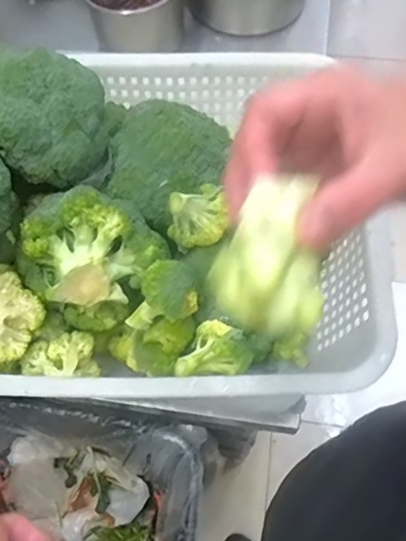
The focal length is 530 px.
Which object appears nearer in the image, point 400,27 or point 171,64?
point 171,64

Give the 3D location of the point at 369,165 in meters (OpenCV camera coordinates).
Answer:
(0.077, -0.048, 0.245)

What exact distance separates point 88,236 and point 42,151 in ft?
0.233

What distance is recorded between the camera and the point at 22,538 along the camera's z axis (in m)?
0.290

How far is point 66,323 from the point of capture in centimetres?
41.4

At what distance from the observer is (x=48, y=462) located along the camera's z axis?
3.198 ft

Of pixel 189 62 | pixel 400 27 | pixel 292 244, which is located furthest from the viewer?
pixel 400 27

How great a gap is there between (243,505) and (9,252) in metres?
1.001

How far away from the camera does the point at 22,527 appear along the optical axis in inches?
11.59

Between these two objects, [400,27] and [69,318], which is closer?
[69,318]

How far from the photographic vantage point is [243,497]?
123.1 centimetres

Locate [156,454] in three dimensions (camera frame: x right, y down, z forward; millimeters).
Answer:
(-76, 303, 870)

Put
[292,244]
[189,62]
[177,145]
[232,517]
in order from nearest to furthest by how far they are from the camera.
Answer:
[292,244], [177,145], [189,62], [232,517]

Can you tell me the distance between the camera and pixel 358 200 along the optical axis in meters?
0.234

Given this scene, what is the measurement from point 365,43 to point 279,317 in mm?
1858

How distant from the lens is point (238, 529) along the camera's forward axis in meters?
1.183

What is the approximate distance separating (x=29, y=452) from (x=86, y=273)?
72.3 centimetres

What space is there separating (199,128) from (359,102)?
0.669ft

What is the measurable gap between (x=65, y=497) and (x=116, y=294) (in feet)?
2.356

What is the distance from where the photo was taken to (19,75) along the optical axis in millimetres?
374

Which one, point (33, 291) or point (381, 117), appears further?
point (33, 291)

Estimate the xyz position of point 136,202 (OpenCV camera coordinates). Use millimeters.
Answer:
(-52, -53, 414)

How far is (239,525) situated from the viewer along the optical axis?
1188mm
